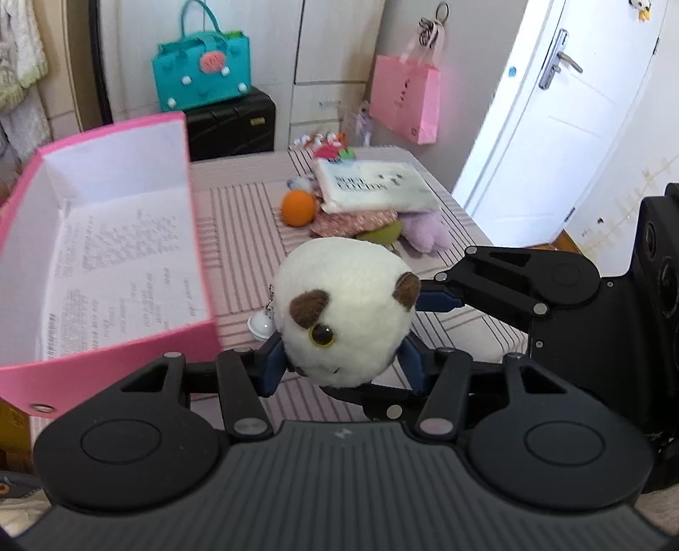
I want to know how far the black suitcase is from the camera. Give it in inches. That's 34.6 in.
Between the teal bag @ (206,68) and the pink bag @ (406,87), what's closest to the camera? The closer one is the teal bag.
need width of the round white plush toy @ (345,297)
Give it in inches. My estimate is 2.4 in.
